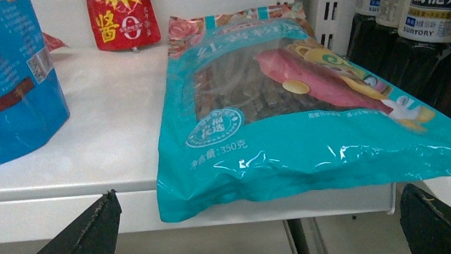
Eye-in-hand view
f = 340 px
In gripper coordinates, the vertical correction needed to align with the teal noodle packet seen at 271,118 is 0.038 metres down.
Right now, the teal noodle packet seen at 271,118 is 0.136 metres from the gripper tips.
